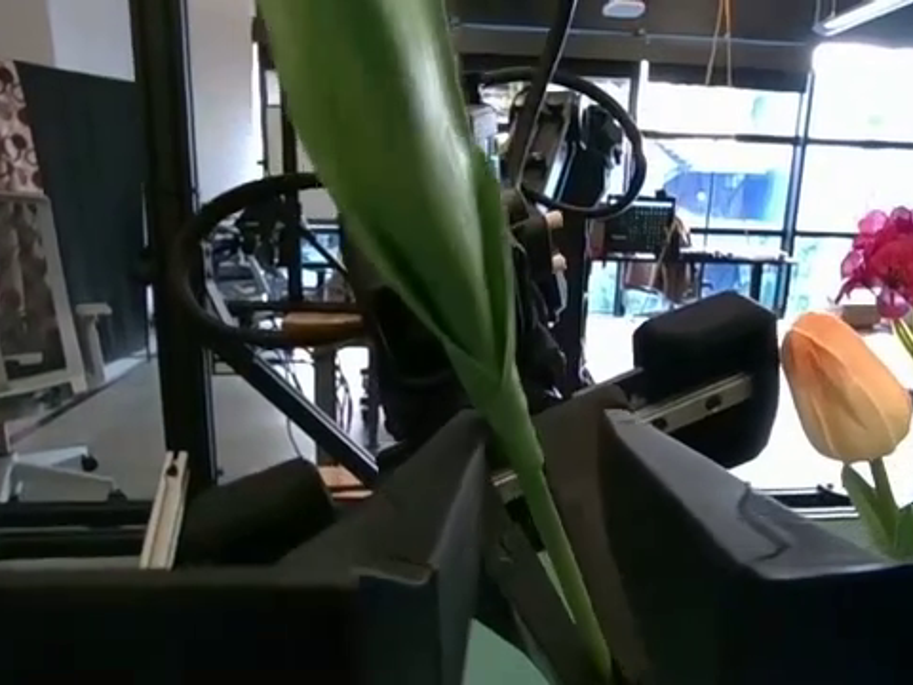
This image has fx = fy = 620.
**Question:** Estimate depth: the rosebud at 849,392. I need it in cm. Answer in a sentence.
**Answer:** The distance between the lens and the rosebud at 849,392 is 17.6 centimetres.

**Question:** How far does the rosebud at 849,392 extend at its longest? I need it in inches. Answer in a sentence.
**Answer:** Measured along its longest side, the rosebud at 849,392 is about 1.7 inches.

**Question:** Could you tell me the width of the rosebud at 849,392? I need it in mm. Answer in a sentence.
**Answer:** The rosebud at 849,392 is roughly 28 millimetres across.

